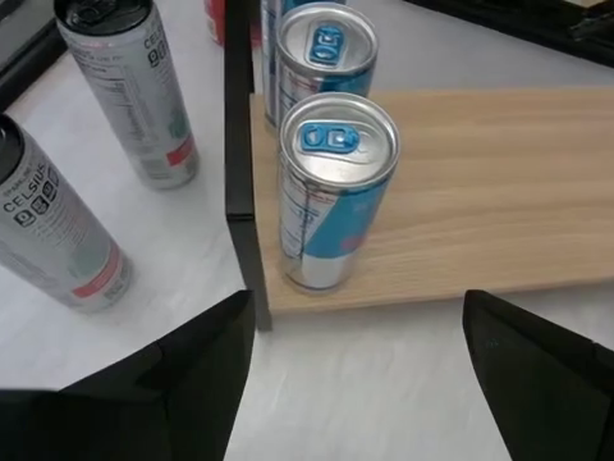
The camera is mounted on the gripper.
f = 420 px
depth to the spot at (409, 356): 316 millimetres
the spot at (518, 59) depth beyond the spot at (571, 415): 419 millimetres
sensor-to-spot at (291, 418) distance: 291 millimetres
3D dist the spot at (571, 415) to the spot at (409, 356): 263 millimetres
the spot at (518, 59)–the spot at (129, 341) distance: 509 millimetres
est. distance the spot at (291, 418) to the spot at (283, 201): 169 millimetres
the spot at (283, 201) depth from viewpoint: 208 millimetres
